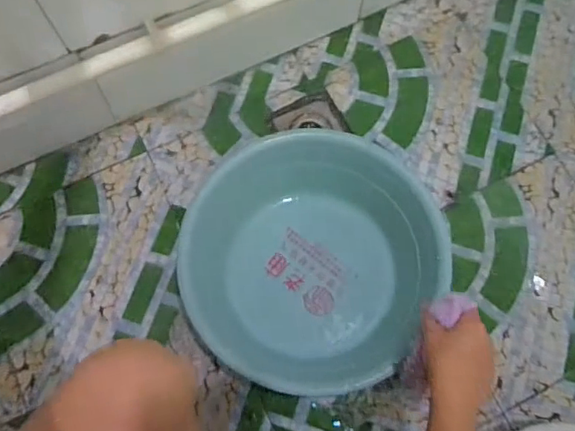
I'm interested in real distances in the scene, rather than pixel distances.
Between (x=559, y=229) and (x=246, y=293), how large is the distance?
498mm

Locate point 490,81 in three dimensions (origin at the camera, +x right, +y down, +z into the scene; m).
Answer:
(0.350, -0.232, 0.935)

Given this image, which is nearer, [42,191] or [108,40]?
[108,40]

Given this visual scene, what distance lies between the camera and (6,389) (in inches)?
30.23

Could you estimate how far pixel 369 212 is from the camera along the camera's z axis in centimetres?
82.3

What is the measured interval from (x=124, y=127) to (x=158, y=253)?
23.5 centimetres

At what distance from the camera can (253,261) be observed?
2.644ft

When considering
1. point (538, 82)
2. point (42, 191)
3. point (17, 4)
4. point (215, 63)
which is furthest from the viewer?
point (215, 63)

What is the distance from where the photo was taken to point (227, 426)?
75.8cm

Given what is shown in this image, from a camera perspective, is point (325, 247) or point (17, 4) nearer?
point (17, 4)

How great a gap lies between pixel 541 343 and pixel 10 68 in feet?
2.72

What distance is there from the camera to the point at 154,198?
85.3 cm

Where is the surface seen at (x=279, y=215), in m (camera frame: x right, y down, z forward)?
(-0.012, -0.001, 0.823)

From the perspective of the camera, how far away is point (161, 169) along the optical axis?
868 mm

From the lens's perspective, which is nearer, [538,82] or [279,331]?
[279,331]

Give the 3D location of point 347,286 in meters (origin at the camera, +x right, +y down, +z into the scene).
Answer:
(0.089, 0.107, 0.814)

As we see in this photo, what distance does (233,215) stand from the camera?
0.79m

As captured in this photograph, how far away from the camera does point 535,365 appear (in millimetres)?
791

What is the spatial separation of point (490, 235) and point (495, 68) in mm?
306

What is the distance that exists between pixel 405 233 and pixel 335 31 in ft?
1.32

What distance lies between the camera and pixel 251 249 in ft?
2.64

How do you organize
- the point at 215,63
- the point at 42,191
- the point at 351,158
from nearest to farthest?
1. the point at 351,158
2. the point at 42,191
3. the point at 215,63

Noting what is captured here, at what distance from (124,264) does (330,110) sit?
16.33 inches
